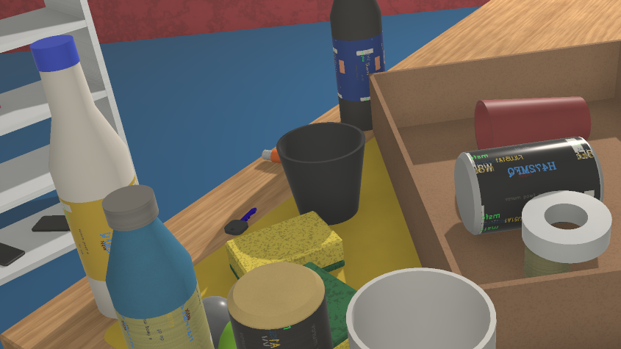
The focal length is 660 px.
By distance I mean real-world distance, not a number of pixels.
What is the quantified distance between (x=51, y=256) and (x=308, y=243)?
146.3 cm

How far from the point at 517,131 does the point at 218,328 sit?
0.359 metres

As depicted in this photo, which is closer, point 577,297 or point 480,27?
point 577,297

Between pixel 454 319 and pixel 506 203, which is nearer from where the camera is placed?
pixel 454 319

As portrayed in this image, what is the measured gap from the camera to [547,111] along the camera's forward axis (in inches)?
26.24

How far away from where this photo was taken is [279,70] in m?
2.950

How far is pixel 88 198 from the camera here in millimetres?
498

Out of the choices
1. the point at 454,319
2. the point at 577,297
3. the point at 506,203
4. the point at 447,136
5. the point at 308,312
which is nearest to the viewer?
the point at 308,312

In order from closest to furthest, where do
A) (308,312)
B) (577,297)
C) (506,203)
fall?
(308,312), (577,297), (506,203)

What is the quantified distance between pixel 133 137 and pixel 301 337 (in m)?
2.273

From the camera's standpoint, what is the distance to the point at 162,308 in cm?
39.4

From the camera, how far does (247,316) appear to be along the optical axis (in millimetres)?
339

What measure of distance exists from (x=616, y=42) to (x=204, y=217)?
0.512 m

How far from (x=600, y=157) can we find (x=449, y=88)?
187 mm

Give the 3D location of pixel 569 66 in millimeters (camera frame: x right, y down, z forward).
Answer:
(305, -127, 779)

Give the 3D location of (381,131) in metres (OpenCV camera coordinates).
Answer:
(0.077, -0.046, 0.720)

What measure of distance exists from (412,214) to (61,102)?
301 millimetres

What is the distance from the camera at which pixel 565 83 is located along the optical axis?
789mm

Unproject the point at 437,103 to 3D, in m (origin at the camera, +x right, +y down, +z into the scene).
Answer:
(0.152, -0.084, 0.790)

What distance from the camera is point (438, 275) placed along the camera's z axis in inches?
15.48

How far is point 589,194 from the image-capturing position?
1.811 feet

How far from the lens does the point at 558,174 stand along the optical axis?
0.551 meters
